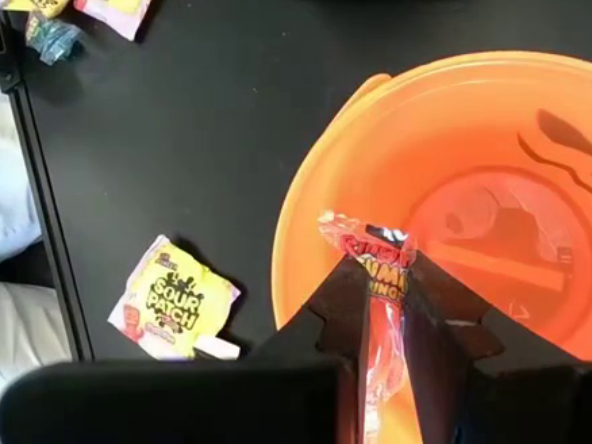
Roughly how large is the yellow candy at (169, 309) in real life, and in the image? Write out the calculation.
Physical size: about 7.4 cm
Opposite edges: (143, 349), (202, 263)
Size in the image = sqrt((202 - 143)^2 + (349 - 263)^2) = 104 px
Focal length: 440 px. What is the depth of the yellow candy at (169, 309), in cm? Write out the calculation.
Depth = focal length * physical size / size in the image = 440 * 7.4 / 104 = 31.3 cm
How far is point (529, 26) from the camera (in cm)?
24.7
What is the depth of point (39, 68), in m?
0.368
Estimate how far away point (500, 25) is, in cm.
25.2
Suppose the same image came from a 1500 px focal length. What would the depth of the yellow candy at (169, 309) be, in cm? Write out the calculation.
Depth = focal length * physical size / size in the image = 1500 * 7.4 / 104 = 106.7 cm
